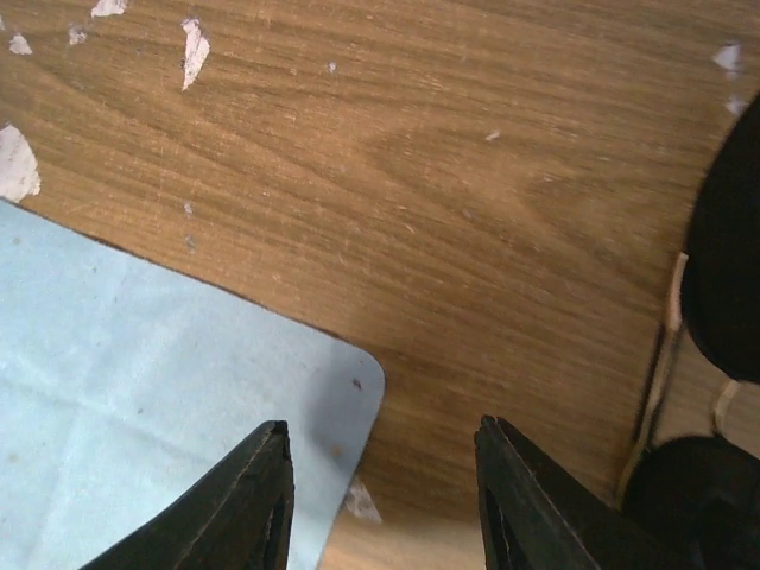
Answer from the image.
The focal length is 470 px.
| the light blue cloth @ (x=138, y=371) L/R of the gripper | left |
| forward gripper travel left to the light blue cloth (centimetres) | 2.1 |
